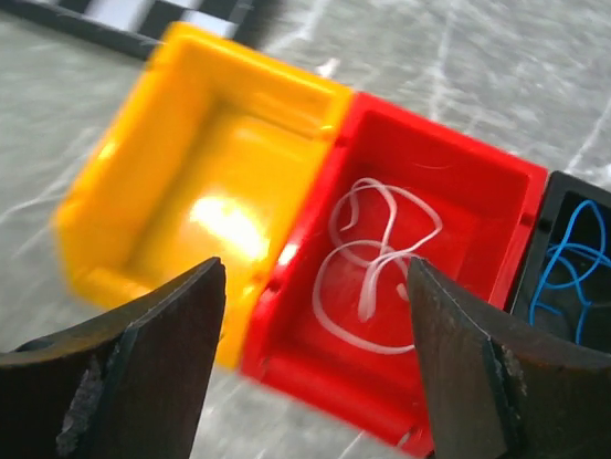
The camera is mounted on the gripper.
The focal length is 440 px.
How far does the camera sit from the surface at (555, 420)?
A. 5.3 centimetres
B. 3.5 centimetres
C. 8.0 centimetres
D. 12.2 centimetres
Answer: A. 5.3 centimetres
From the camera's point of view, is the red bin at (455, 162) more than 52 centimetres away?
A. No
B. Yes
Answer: A. No
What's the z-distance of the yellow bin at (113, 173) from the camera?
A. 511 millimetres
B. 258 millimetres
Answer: B. 258 millimetres
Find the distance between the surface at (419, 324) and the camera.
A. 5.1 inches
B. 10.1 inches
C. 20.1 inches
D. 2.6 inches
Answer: A. 5.1 inches
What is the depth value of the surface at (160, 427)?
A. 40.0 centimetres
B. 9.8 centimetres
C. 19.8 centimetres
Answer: B. 9.8 centimetres
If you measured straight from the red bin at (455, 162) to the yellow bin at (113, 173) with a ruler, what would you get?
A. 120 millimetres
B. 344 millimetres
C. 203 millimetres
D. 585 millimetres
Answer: C. 203 millimetres
